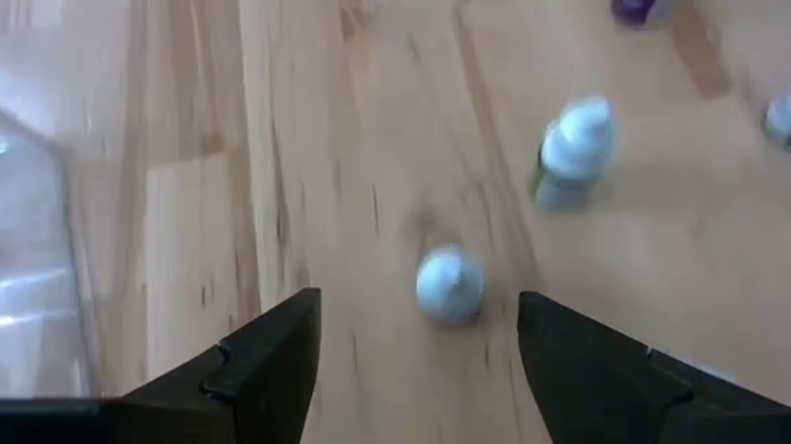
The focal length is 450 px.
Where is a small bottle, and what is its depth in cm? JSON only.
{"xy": [581, 135], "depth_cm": 11.2}
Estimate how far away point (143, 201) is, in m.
0.177
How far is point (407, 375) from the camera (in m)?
0.144
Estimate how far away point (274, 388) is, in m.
0.072
